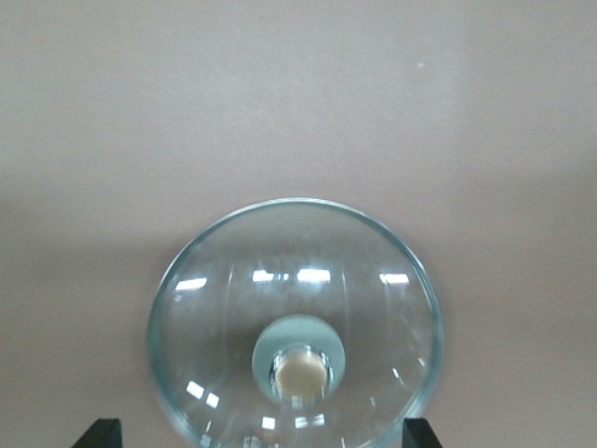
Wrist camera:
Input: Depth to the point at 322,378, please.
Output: approx. 13.1 inches
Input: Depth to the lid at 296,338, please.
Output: approx. 13.8 inches
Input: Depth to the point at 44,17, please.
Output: approx. 13.7 inches
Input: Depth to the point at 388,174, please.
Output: approx. 14.9 inches
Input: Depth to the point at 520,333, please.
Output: approx. 15.8 inches
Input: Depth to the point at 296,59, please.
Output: approx. 14.3 inches
